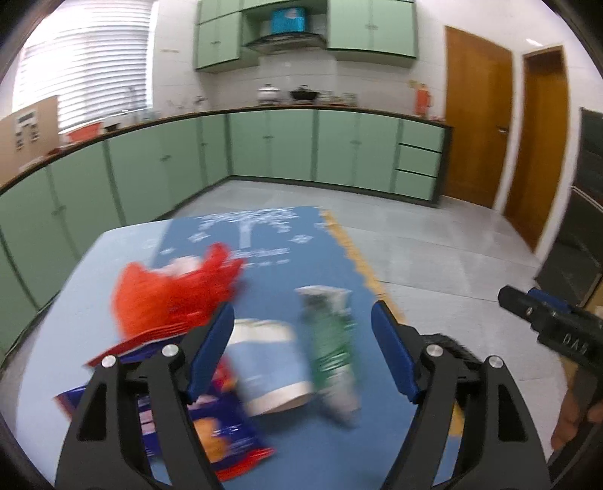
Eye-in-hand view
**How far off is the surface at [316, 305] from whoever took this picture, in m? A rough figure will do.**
It's about 0.24 m away.

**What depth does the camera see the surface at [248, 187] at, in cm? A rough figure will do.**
216 cm or so.

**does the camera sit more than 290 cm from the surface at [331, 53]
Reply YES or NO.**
NO

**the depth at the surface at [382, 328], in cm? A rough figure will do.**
Roughly 10 cm from the viewpoint.

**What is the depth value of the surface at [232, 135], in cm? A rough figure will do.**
210 cm, roughly.

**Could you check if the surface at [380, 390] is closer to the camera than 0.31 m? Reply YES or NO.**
YES

